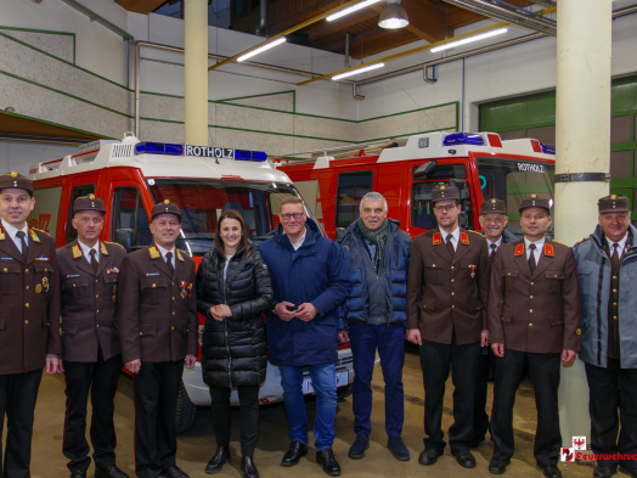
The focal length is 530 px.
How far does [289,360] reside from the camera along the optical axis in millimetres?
3659

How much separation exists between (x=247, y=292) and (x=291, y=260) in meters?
0.39

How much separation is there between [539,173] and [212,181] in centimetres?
434

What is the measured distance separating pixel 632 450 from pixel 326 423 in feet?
6.76

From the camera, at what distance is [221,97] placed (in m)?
14.4

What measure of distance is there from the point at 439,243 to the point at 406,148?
353cm

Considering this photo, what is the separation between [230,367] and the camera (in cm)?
347

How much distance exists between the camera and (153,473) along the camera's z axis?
3.41 m

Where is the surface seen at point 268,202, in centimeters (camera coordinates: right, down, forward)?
(-50, -36, 530)

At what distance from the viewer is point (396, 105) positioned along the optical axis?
15.4 metres

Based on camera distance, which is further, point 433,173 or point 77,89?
point 77,89

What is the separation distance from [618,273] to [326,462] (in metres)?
2.32

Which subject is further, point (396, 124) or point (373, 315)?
point (396, 124)

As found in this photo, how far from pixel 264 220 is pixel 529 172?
3624 mm

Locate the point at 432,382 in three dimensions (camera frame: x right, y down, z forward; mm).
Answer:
(815, 1028, 3817)

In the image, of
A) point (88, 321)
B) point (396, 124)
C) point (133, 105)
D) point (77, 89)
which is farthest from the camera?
point (396, 124)

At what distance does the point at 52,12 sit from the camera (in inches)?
398

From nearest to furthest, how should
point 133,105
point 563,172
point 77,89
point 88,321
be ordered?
point 88,321
point 563,172
point 77,89
point 133,105

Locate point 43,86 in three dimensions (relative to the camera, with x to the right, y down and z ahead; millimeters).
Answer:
(-4911, -2711, 9530)

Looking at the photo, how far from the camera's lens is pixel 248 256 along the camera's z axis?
11.7ft

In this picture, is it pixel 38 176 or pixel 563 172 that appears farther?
pixel 38 176

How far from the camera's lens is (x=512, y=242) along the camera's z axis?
12.2 ft

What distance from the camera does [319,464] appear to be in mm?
3793
